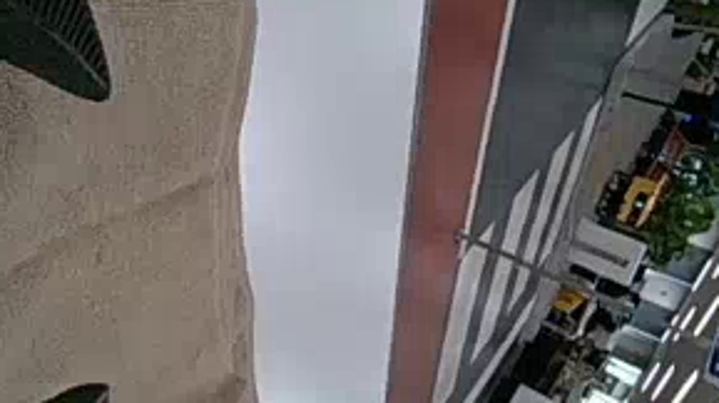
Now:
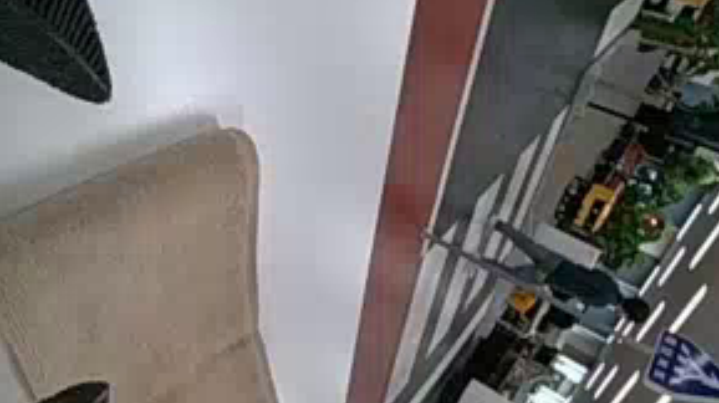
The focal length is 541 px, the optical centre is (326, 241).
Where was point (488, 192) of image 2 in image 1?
[524, 192]
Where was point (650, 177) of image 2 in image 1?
[695, 167]
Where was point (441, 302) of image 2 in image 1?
[482, 306]
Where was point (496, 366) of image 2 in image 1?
[544, 371]
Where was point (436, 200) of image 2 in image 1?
[470, 200]
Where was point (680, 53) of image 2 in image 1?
[718, 36]
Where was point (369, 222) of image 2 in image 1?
[394, 204]
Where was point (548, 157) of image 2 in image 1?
[584, 154]
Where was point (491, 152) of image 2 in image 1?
[524, 150]
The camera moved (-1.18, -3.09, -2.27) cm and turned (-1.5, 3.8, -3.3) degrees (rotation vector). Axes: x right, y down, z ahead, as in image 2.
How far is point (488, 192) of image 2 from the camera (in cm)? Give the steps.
In image 1: (524, 192)
Lens distortion: small
Without the rotation = (524, 192) rotated by (1.5, -3.8, 3.3) degrees = (487, 189)
Parallax in y = 189 − 192 = -3 px, too small to triangulate
Depth by eye ≈ 442.2 cm
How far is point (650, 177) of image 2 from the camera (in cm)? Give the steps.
In image 1: (695, 167)
Lens distortion: small
Without the rotation = (695, 167) rotated by (1.5, -3.8, 3.3) degrees = (650, 175)
Parallax in y = 175 − 177 = -2 px, too small to triangulate
Depth by eye ≈ 816.7 cm
